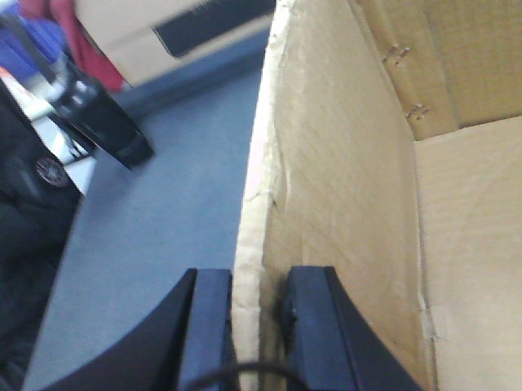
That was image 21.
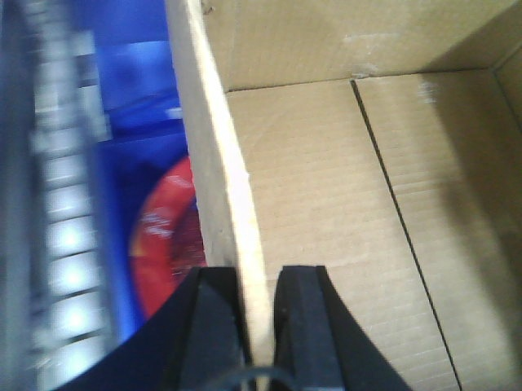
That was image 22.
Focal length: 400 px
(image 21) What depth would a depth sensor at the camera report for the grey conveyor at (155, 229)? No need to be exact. 0.63 m.
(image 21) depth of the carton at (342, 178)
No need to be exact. 0.18 m.
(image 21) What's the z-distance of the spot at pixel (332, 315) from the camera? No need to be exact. 0.08 m.
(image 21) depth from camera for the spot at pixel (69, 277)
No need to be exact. 0.66 m.
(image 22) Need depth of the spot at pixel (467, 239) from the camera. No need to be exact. 0.33 m.
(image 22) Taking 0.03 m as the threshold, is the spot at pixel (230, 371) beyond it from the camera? Yep.
